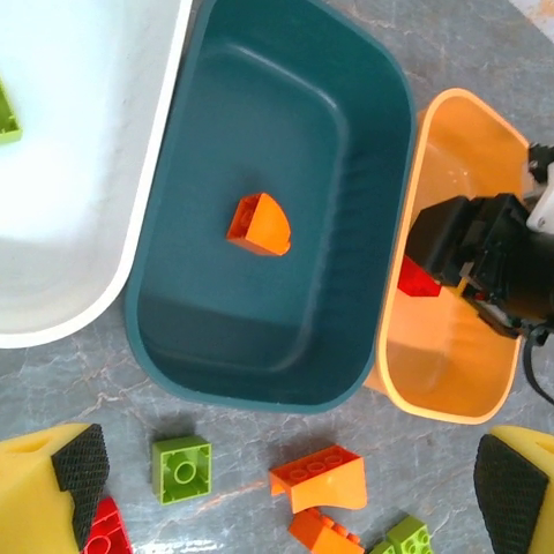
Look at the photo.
Operator: The orange plastic tub located at <443, 368> lands on which side, right or left, if the image is flipped top-to-bottom?
A. left
B. right
Robot: B. right
Operator: Does the orange plastic tub located at <443, 368> appear somewhere other than left of the photo's centre?
A. yes
B. no
Robot: A. yes
